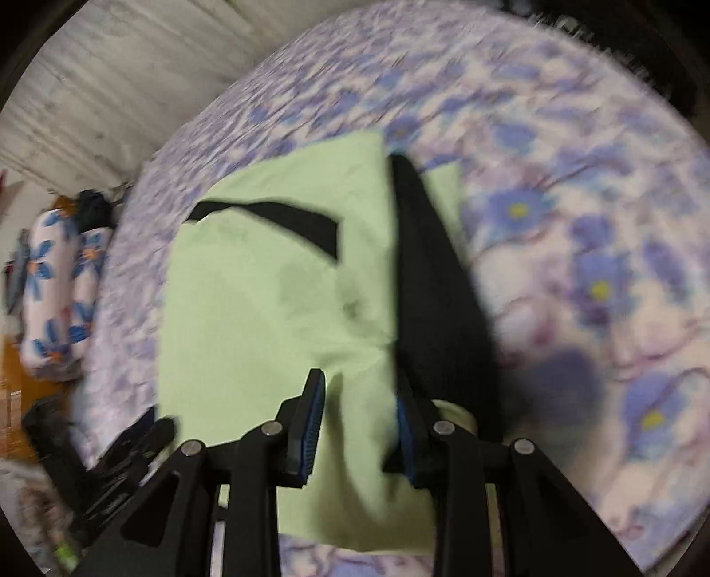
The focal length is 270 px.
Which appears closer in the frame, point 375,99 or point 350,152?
point 350,152

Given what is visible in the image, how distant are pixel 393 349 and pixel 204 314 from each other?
15.7 cm

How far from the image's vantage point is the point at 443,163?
19.2 centimetres

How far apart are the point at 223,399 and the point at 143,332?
349mm

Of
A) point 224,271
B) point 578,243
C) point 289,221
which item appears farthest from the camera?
point 224,271

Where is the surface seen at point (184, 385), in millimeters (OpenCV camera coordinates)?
(-141, 66, 185)

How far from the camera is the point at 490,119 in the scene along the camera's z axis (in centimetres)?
18.1

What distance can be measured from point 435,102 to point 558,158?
0.147 m

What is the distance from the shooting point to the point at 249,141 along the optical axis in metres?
0.385

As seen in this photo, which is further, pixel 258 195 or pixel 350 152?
pixel 258 195

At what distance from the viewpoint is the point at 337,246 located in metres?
0.150

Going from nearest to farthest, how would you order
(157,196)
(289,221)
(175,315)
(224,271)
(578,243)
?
(578,243)
(289,221)
(224,271)
(175,315)
(157,196)

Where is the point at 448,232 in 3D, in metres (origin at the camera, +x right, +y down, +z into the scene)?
(0.056, -0.044, 0.154)

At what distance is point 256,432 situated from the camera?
2.88 inches

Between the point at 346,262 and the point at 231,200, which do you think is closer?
the point at 346,262

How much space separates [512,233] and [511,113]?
144mm

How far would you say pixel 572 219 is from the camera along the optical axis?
12.6 cm

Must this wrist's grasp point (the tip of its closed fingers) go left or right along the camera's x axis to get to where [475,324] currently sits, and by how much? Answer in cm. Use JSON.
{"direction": "right", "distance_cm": 5.7}

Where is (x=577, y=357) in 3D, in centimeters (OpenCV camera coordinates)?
(11.2, 2.6, 10.2)

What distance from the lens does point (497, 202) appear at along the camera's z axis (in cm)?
15.5

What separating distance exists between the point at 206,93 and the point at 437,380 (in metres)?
1.489

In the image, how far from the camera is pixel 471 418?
105mm

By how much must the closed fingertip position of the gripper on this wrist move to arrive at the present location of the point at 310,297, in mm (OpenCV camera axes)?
(-26, -41, 18)

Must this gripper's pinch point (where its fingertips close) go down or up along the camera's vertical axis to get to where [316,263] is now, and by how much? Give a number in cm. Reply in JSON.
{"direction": "up", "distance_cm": 6.0}

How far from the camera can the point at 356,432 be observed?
10.8cm

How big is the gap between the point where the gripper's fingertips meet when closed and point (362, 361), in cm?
1.3

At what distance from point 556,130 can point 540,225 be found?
4.59 inches
